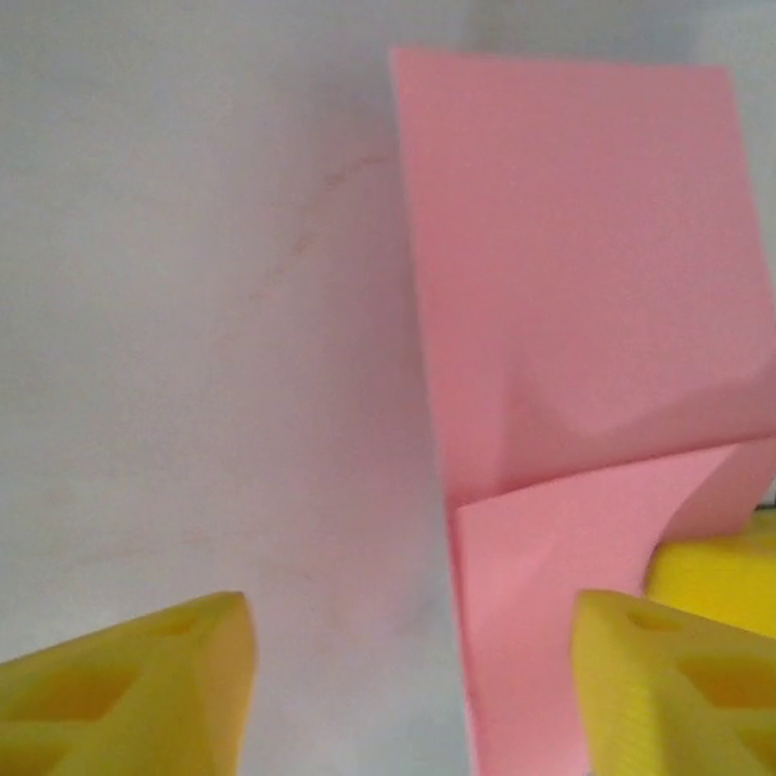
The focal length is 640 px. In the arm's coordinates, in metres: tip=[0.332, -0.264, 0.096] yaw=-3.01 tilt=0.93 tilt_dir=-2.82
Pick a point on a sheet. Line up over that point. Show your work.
Sheet: at (577, 291)
Where the gripper would land: (126, 486)
Error right in the image ≈ 0.076 m
Error up in the image ≈ 0.038 m
Image right, in the arm's axes = (cos(yaw), sin(yaw)) = (cos(-3.01), sin(-3.01)) = (-0.991, -0.131)
Image up, in the arm's axes = (-sin(yaw), cos(yaw)) = (0.131, -0.991)
Move = error right * image right + error up * image up = 0.076 * (-0.991, -0.131) + 0.038 * (0.131, -0.991) = (-0.070, -0.048) m
New position = tip + move = (0.332, -0.264) + (-0.070, -0.048) = (0.262, -0.312) m
Distance to move = sqrt((-0.070)^2 + (-0.048)^2) = 0.085 m
Lined up to begin with (within 0.02 m)? 0.085 >= 0.02, so no
